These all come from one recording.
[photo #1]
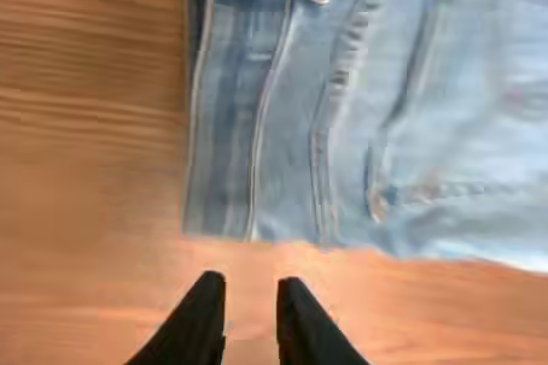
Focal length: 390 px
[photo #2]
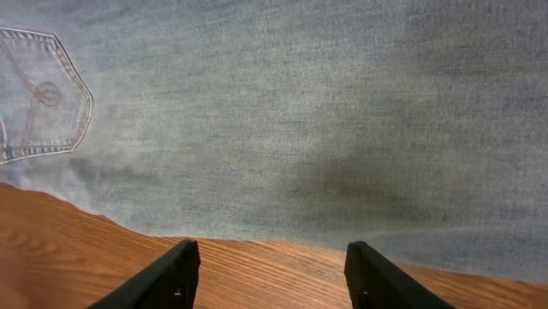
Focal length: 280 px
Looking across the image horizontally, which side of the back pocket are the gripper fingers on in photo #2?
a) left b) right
b
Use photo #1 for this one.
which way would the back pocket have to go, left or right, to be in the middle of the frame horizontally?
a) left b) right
a
